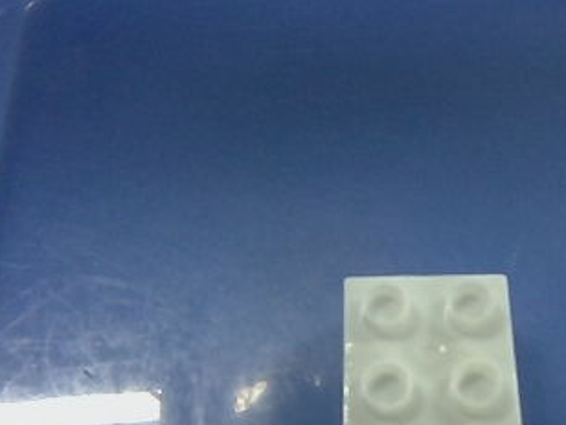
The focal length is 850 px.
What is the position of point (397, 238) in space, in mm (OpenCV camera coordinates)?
(26, 6, 190)

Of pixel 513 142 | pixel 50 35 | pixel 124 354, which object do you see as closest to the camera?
pixel 124 354

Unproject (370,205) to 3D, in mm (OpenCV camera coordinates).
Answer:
(20, -2, 196)

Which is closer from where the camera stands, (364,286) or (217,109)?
(364,286)

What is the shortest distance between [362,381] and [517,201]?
0.07 metres

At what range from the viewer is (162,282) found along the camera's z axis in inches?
7.43

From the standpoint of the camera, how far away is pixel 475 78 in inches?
8.40

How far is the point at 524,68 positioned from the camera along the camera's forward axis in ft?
0.70

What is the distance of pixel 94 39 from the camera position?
230 mm

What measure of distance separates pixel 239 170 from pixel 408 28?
6.1cm

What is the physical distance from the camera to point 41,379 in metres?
0.18

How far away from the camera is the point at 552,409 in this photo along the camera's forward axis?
0.543 ft

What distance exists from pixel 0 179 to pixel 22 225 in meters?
0.01

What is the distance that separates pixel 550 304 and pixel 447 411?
42mm

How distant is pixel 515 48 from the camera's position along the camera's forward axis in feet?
0.71

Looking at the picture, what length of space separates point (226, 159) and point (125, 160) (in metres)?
0.02

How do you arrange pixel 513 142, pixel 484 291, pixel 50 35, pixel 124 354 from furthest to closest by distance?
pixel 50 35 > pixel 513 142 > pixel 124 354 > pixel 484 291

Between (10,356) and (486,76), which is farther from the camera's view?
(486,76)

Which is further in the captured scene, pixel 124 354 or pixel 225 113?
pixel 225 113

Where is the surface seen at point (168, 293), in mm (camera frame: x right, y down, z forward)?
(-25, 18, 187)

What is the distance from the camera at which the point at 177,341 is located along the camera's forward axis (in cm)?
18.1

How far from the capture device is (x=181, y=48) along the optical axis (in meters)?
0.23

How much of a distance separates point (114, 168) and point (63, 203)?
0.01 m
